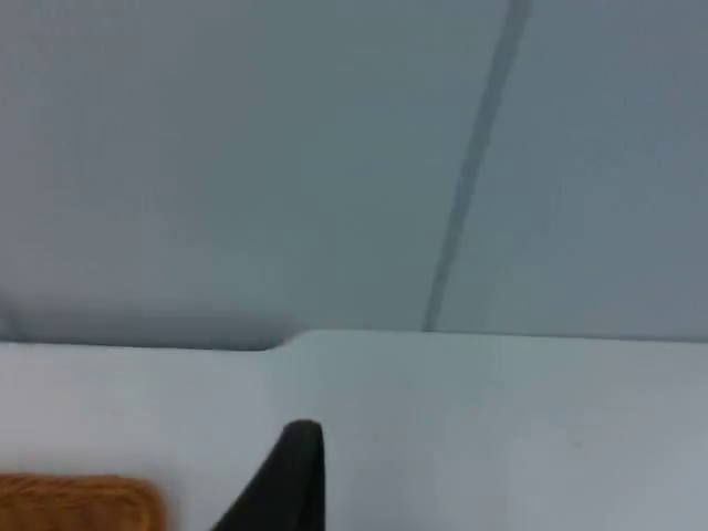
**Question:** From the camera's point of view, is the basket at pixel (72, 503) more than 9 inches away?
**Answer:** Yes.

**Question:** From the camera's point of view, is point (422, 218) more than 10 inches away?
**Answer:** Yes.

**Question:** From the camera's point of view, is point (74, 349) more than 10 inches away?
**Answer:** Yes.

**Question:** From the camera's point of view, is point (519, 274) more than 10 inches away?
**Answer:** Yes.

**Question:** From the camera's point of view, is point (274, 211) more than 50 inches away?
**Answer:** No.

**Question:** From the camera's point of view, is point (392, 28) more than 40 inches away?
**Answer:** No.

